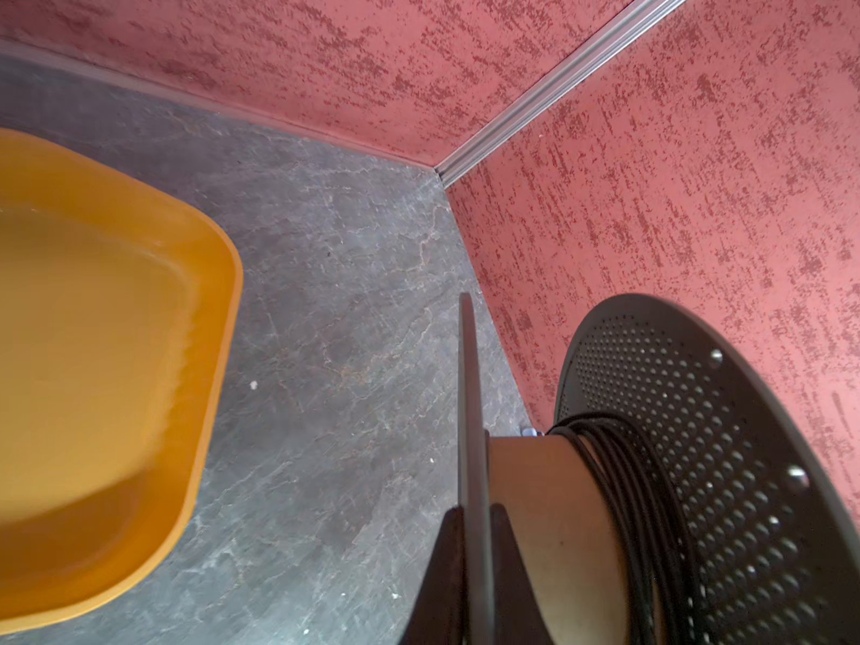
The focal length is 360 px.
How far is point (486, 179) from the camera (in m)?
0.74
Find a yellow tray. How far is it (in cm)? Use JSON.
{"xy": [103, 274], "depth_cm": 27.4}
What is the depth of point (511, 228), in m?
0.73
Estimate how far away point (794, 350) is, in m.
0.53
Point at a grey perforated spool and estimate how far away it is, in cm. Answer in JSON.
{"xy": [791, 585], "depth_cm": 7.1}
